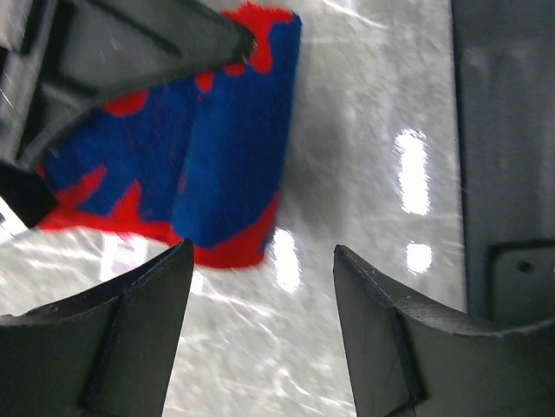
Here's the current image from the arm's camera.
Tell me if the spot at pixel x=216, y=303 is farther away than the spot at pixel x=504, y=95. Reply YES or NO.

YES

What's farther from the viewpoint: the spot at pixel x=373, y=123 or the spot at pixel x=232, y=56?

The spot at pixel x=373, y=123

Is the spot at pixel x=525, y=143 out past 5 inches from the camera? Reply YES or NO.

YES

